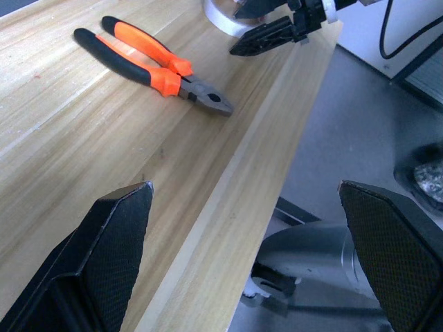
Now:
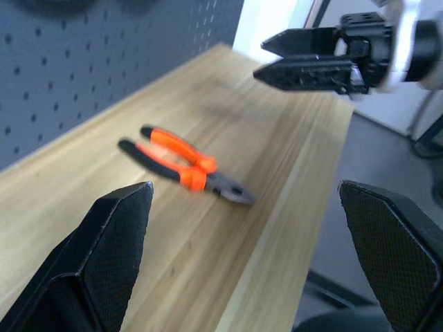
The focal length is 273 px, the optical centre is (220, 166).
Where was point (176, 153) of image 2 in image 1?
[146, 52]
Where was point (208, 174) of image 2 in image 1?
[182, 77]
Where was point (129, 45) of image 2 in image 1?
out of view
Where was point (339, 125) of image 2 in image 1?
[326, 41]
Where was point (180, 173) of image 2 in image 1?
[150, 73]
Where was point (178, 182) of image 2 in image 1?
[148, 84]
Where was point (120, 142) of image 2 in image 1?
[76, 32]
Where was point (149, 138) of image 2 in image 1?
[112, 33]
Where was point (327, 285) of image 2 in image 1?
[291, 209]
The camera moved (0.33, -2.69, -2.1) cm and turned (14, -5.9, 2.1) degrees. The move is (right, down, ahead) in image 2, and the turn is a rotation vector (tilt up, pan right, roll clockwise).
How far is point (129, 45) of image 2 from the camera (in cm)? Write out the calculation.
Same point in image 1: out of view, so can't triangulate
Depth by eye ≈ 31.4 cm
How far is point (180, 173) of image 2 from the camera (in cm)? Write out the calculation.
Same point in image 1: (150, 73)
Lens distortion: small
With the camera's turn undone = (150, 73) rotated by (-14, 5.9, -2.1) degrees = (180, 146)
Parallax in y = 146 - 173 = -27 px
Pixels from centre = 146 - 166 = -20 px
Depth = (focal length · move down - pixels from centre · move ahead) / parallax = (273 · (-2.69) - (-20) · (-2.1)) / (-27) = (-734.37 - 42) / (-27) = -776.37 / (-27) = 28.8 cm
